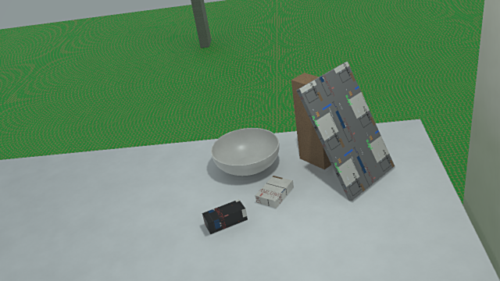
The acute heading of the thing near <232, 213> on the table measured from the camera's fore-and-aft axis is 71°.
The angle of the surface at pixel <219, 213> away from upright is 89°.
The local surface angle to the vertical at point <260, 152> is 59°.
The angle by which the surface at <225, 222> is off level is 90°.
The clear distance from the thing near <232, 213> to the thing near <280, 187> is 39 mm.
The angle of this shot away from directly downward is 59°.
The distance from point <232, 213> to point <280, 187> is 131 mm.
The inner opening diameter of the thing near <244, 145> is 159 mm.
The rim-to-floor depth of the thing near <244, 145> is 56 mm.
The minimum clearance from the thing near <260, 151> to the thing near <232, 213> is 86 mm.
